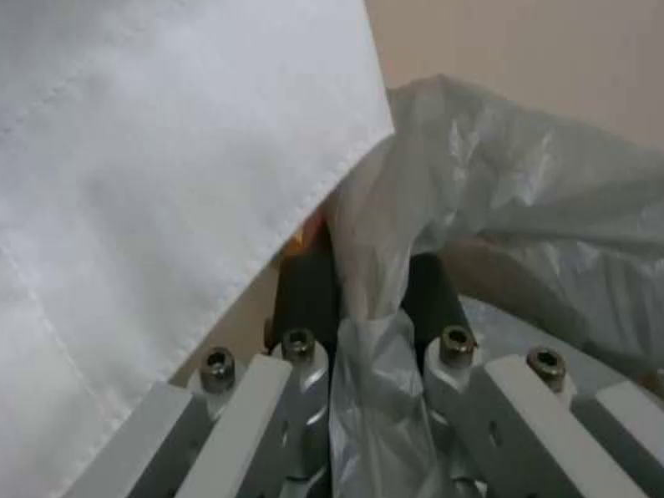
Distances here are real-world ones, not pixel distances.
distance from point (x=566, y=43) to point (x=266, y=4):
67.7 cm.
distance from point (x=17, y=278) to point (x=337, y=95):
5.2 cm.
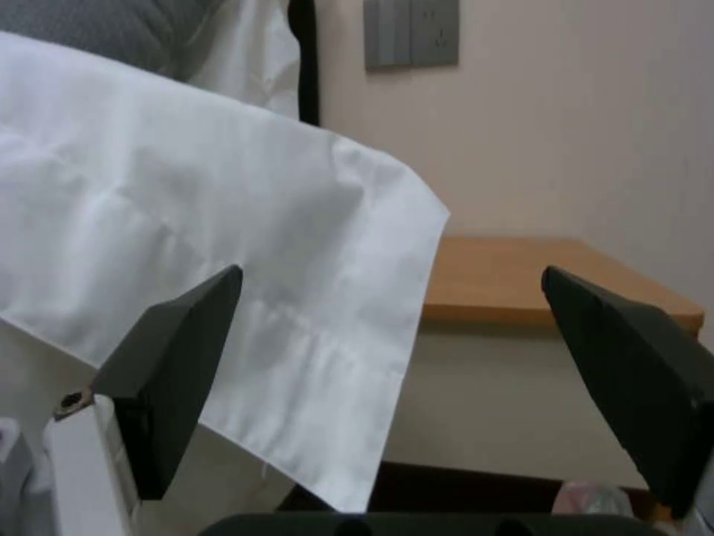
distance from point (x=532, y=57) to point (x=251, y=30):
47.7 cm.
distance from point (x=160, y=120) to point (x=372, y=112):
58.7 cm.
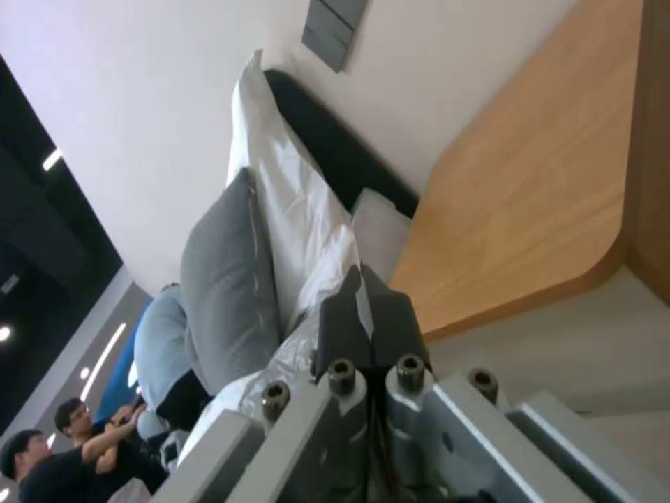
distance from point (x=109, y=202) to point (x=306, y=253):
214.1 cm.
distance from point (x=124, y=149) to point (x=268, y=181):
115.1 cm.
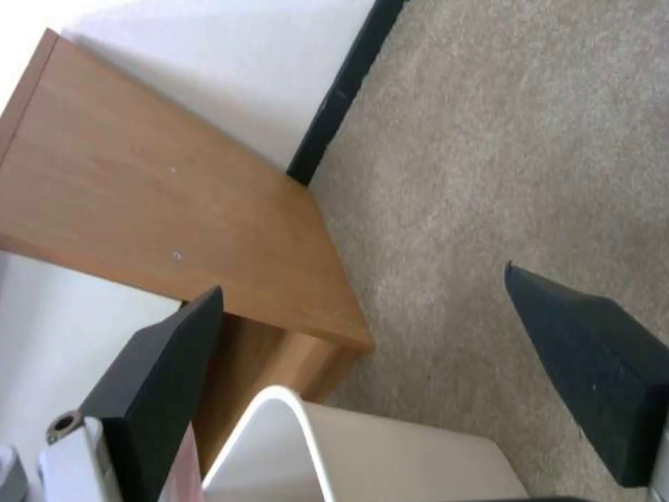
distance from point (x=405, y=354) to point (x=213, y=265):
26.5 cm.
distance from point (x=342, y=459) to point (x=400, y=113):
48.8 cm.
